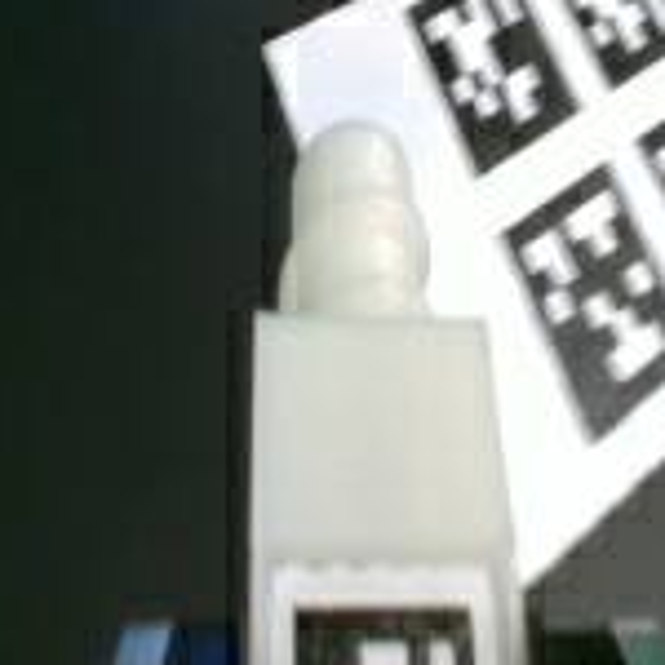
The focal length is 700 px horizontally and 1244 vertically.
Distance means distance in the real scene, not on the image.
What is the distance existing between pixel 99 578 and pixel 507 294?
5.08 inches

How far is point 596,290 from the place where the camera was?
227 millimetres

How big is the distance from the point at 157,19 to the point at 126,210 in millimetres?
47

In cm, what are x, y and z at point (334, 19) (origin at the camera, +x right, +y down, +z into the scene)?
(0.1, -6.3, 24.9)

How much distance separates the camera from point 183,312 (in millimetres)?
202

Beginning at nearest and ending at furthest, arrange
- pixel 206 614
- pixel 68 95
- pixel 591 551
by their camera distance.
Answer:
pixel 206 614 → pixel 591 551 → pixel 68 95

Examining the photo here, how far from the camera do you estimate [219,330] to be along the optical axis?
0.202 m

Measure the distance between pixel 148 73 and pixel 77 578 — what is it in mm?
98

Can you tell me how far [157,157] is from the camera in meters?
0.218

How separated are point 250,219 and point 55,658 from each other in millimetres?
89

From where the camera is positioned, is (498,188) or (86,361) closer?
(86,361)

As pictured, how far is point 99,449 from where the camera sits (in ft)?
0.609

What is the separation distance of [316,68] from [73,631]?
0.128m

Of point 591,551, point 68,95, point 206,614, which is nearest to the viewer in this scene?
point 206,614

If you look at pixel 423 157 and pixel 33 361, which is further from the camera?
pixel 423 157

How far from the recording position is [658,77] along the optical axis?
0.265m

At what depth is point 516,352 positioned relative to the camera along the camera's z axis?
21.5 cm

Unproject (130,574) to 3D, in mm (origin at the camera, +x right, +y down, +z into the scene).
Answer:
(-50, 34, 177)

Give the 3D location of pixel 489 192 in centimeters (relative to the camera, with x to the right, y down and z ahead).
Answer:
(5.3, -2.6, 23.4)

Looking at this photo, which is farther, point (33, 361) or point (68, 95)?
point (68, 95)

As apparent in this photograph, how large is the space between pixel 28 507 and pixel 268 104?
0.335 feet

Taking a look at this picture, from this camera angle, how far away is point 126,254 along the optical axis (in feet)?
0.674

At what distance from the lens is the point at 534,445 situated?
20.6cm
